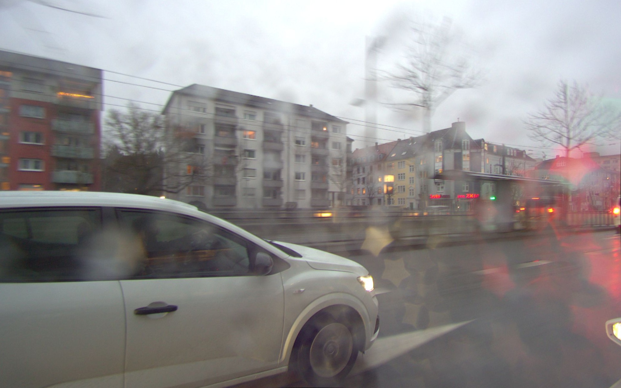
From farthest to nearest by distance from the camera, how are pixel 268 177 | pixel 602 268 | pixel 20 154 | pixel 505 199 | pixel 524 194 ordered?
pixel 268 177 > pixel 20 154 > pixel 524 194 > pixel 505 199 > pixel 602 268

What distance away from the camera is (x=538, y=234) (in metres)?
14.2

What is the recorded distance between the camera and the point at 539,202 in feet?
54.6

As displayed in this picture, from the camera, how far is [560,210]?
58.2 feet

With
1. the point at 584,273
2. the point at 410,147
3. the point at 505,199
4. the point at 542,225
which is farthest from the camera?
the point at 410,147

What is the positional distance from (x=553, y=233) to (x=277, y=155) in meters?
38.7

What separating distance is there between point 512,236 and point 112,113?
38043 mm

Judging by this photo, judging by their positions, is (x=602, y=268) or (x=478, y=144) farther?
(x=478, y=144)

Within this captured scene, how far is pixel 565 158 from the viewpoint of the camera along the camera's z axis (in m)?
19.4

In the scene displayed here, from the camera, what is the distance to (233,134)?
43.4 meters

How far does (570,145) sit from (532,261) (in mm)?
15869

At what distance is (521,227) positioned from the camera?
15.6 m

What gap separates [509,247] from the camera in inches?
395

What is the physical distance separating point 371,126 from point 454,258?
4.79 meters

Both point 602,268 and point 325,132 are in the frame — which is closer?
point 602,268

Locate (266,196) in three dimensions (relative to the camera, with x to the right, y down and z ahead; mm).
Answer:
(-6710, -57, 46005)

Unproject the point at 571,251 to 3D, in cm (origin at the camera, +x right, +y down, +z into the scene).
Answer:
(785, 159, 965)

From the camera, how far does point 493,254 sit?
8.74m

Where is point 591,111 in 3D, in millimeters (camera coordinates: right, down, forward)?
(16293, -4769, 18653)

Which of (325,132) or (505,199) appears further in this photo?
(325,132)

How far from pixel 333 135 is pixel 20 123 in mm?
39105

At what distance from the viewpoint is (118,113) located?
3722 cm

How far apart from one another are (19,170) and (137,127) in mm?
13058
